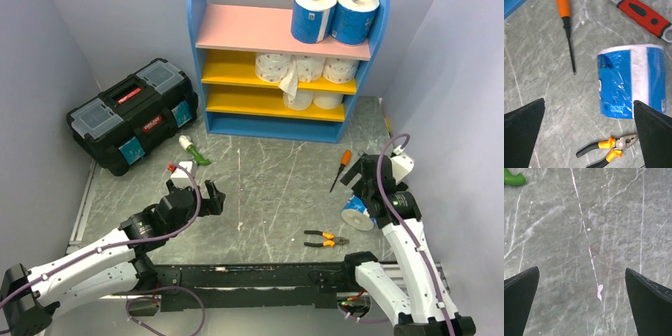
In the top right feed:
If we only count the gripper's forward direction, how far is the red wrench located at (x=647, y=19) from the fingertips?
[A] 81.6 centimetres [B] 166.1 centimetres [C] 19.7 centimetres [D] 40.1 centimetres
[C]
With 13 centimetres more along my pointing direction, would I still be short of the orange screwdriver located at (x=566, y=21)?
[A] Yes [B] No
[A]
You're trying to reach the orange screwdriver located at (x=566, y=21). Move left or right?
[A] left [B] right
[A]
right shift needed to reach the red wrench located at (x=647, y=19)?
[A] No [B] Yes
[B]
